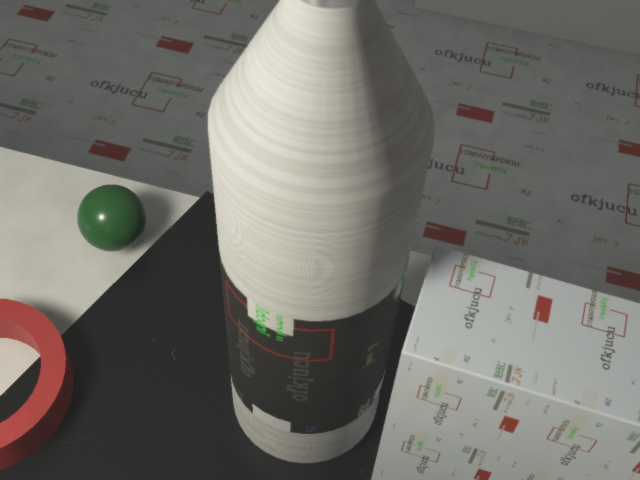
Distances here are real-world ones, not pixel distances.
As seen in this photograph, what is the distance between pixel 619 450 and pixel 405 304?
0.22 metres

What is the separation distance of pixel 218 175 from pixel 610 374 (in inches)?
7.04

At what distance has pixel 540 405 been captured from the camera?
0.34 meters

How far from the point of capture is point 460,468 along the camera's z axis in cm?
40.9

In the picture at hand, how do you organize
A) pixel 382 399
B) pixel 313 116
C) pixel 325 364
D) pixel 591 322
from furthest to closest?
pixel 382 399, pixel 325 364, pixel 591 322, pixel 313 116

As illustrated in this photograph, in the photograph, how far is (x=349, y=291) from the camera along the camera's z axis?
0.34 m

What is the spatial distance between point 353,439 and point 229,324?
119 mm

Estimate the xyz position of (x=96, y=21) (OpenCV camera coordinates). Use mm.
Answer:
(-523, -511, 1949)

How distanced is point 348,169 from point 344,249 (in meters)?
0.04

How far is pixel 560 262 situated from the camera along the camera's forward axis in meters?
1.58

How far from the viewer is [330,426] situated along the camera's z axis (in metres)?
0.45

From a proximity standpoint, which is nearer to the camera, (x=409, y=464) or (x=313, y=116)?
(x=313, y=116)

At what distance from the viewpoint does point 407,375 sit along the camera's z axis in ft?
1.17

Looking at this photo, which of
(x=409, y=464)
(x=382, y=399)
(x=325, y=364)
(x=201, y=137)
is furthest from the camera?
(x=201, y=137)

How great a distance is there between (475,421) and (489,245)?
4.113 ft

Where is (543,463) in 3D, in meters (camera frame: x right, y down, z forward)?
(0.101, 0.101, 0.378)

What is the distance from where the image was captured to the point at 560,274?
5.116 feet

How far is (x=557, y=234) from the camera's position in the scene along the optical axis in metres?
1.62

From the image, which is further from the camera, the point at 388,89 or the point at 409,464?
the point at 409,464

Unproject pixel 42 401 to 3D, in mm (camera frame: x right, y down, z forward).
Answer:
(-157, 91, 471)

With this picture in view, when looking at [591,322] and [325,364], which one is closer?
[591,322]

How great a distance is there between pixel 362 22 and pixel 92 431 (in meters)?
0.32

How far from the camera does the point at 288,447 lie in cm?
46.5
